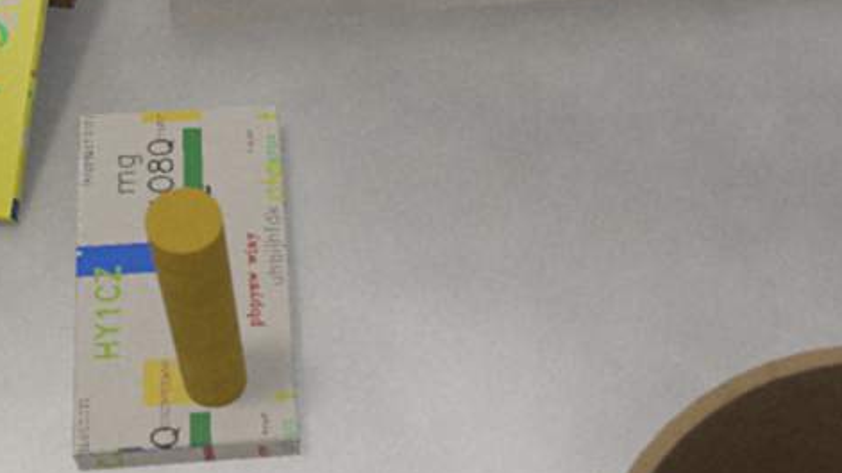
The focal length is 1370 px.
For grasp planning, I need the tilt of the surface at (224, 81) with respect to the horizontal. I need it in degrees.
0
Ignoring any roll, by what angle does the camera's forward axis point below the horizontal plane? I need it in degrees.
57
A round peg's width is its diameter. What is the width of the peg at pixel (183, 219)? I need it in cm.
1.2
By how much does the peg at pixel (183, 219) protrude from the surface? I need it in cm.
5.4
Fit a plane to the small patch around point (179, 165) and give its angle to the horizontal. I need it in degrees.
0
